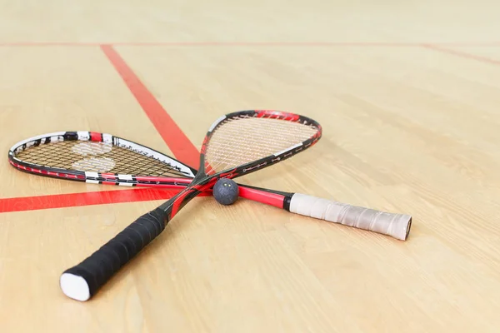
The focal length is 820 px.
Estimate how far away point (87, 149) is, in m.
1.431
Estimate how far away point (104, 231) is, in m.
1.215
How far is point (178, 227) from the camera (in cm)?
123.6
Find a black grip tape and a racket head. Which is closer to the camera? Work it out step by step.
Black grip tape: at (119, 250), depth ~ 110.1 cm
Racket head: at (97, 159), depth ~ 140.3 cm
Comparison: 110.1 < 140.3
Closer: black grip tape
